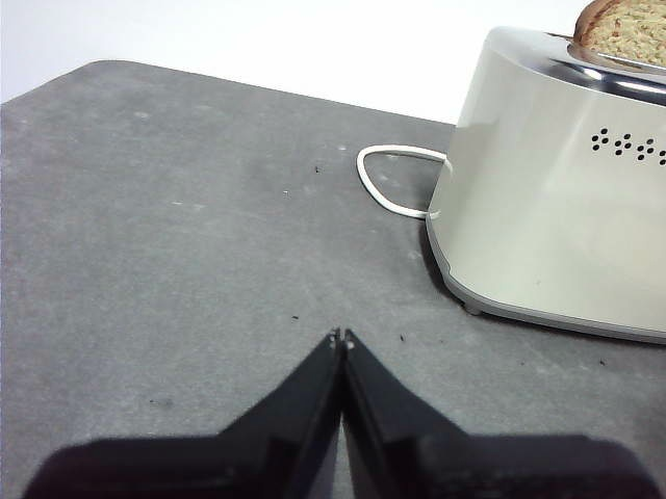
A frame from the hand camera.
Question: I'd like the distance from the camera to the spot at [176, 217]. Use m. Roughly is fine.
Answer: 0.39

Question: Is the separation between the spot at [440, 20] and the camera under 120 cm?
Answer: Yes

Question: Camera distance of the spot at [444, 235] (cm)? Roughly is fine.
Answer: 37

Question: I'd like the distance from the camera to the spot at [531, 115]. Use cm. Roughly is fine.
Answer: 27

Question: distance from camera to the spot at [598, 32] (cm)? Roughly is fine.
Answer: 33

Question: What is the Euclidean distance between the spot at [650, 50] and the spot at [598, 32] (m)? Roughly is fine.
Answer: 0.04

